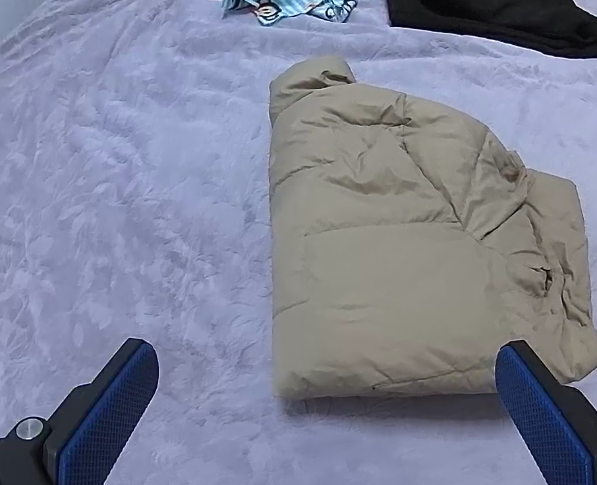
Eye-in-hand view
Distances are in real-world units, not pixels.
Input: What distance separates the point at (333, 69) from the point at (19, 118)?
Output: 0.526 metres
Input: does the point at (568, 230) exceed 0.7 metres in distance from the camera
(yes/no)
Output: no
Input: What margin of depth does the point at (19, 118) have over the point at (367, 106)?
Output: 0.158 metres
